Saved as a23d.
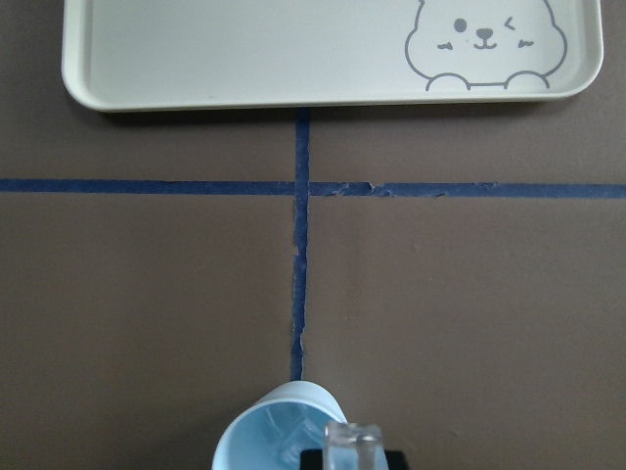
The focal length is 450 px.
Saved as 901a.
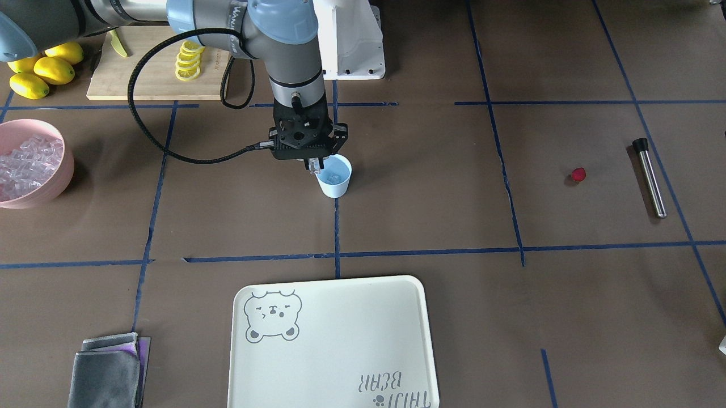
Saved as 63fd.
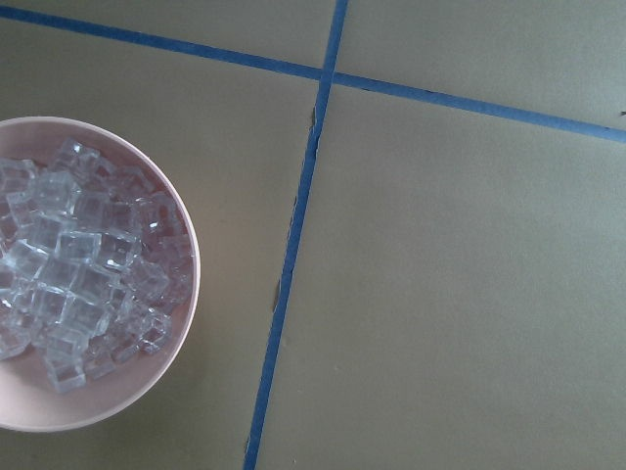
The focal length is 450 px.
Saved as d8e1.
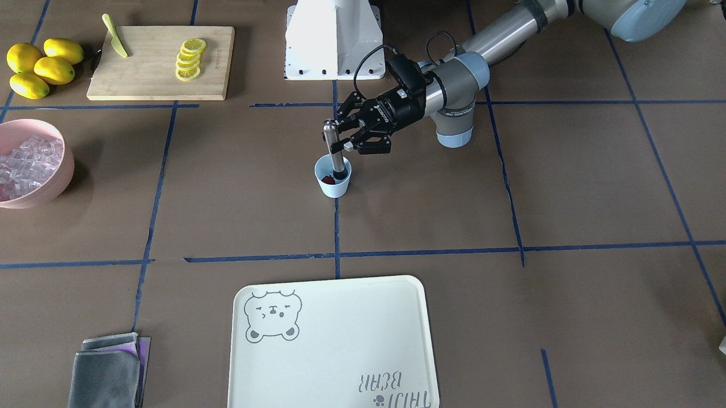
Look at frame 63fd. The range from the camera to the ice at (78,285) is 13 inches.
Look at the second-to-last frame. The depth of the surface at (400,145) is 15 inches.
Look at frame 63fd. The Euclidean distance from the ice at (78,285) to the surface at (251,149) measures 7 inches.
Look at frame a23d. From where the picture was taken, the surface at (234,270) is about 13 inches away.
